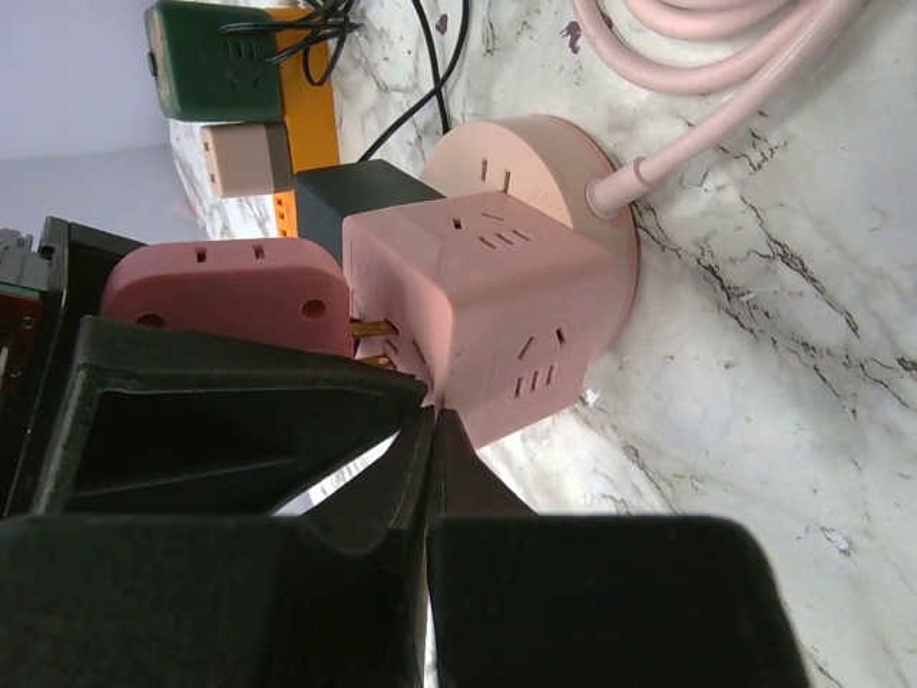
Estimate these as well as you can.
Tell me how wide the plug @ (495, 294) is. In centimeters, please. roughly 6.3 centimeters
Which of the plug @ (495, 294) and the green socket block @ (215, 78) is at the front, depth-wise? the plug
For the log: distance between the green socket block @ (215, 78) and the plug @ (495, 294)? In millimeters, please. roughly 249 millimeters
